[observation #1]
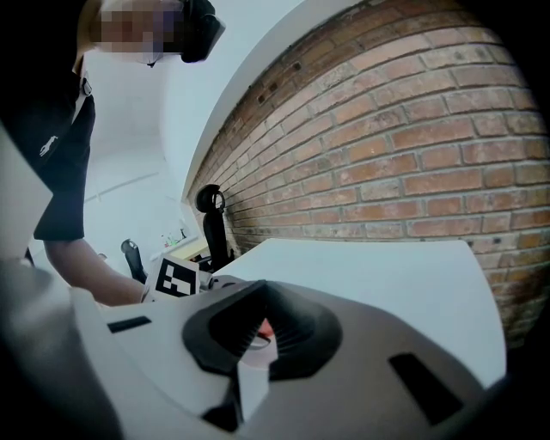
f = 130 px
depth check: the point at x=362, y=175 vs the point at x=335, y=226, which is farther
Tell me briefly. The point at x=335, y=226.
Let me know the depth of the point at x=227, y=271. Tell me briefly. Somewhere near 47.7 cm.
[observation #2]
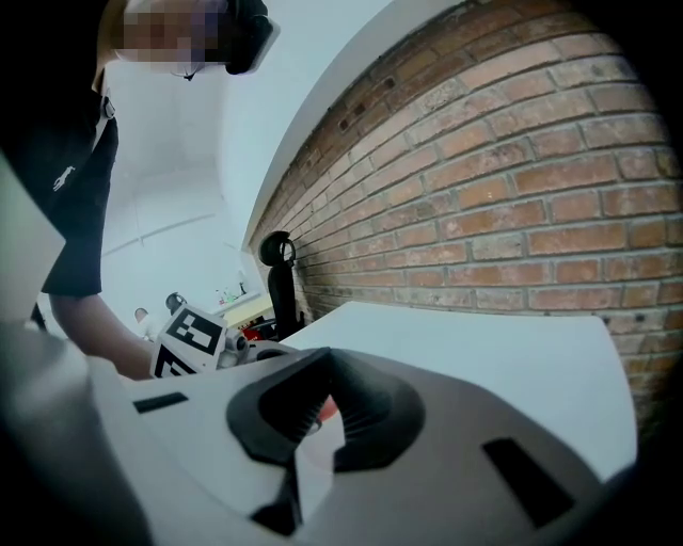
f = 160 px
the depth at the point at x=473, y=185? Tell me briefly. Close to 24.5 cm.
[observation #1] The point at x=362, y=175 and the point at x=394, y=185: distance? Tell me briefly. Straight line: 8.9 cm.
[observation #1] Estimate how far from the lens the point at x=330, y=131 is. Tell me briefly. Depth: 31.6 cm.
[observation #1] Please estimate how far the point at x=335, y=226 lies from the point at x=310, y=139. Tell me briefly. About 29.5 cm apart.
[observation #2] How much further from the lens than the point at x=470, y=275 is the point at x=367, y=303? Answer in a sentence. I'd say 29.1 cm.
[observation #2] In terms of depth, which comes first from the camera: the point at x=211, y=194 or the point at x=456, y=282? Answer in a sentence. The point at x=456, y=282 is closest.
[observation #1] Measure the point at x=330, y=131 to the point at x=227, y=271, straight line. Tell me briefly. 59.7 cm or so.
